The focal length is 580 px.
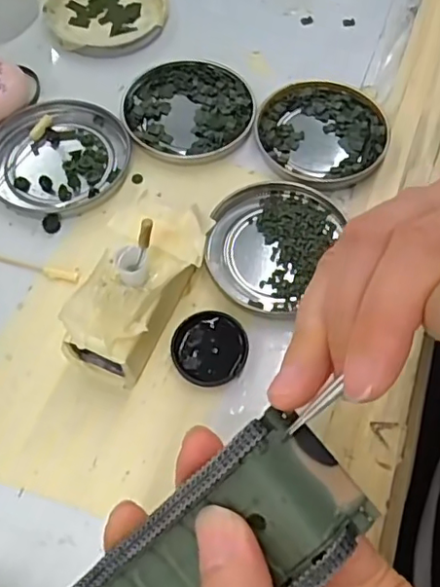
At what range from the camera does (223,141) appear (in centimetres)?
33.6

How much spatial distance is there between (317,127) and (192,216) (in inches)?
4.67

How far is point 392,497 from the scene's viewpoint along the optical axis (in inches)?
10.16

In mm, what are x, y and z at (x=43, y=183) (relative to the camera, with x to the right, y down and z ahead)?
(-99, -62, 329)

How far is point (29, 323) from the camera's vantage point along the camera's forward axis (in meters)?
0.29

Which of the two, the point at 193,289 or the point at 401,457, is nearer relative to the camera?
the point at 401,457

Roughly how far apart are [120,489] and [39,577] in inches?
1.67

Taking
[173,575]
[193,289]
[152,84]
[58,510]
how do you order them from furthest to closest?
[152,84], [193,289], [58,510], [173,575]

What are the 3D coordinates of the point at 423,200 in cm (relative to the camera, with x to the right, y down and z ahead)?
(6.2, -2.8, 17.0)

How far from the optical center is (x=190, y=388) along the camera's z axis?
0.28m

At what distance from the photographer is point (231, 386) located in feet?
0.92

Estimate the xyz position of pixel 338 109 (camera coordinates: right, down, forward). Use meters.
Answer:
(0.074, -0.115, 0.347)

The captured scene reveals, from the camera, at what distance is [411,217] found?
0.16 meters

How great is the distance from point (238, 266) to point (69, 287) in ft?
0.28

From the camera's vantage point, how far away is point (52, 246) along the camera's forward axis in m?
0.31

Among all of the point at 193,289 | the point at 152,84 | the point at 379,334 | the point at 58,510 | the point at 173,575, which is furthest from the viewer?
the point at 152,84

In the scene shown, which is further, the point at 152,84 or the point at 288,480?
the point at 152,84

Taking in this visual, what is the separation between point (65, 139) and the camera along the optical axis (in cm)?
34.4

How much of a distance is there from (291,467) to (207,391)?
11.1cm

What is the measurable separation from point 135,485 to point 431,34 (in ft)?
1.11

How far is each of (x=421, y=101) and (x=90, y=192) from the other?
0.699 feet

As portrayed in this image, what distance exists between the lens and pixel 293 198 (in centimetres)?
32.3
